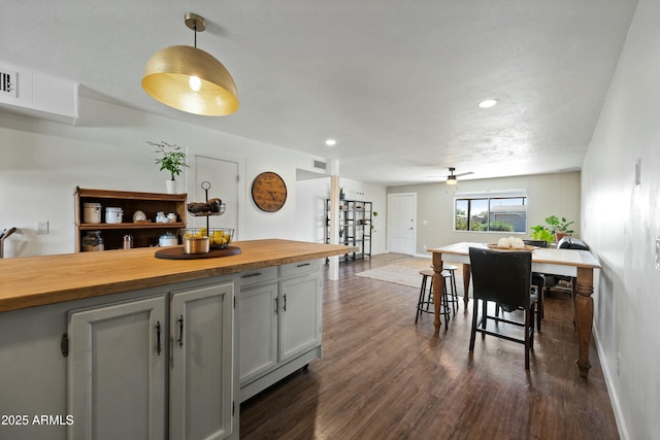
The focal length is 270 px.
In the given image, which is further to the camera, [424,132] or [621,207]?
[424,132]

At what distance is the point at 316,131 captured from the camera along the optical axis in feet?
11.5

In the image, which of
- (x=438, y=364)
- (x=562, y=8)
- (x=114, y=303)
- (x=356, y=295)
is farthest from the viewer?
(x=356, y=295)

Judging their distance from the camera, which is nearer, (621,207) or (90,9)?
(90,9)

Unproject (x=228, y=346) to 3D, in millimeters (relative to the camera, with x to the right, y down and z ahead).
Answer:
(-492, 614, 1316)

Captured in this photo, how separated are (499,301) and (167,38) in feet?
10.3

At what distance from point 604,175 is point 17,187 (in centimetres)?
529

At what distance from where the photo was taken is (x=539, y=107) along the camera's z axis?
106 inches

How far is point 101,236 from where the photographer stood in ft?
9.04

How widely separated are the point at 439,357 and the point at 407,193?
6.98 meters

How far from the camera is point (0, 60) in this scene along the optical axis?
201 centimetres

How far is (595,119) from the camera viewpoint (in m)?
2.96

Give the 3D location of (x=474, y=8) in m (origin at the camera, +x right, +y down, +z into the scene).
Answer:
(0.77, -1.13, 1.45)

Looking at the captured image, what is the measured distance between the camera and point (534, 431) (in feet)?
5.13

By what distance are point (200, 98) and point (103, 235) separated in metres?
2.20

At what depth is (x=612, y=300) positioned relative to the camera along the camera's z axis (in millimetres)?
2033

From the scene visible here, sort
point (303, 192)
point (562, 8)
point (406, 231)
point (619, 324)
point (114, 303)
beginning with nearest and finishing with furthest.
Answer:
point (114, 303), point (562, 8), point (619, 324), point (303, 192), point (406, 231)

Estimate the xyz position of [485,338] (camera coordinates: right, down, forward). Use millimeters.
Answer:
(1571, 1201, 2752)

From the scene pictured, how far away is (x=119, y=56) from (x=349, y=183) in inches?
247

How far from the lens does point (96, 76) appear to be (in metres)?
2.21

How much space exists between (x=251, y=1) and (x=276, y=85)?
2.91 ft

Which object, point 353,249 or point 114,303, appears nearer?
point 114,303

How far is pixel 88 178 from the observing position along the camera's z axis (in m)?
2.71
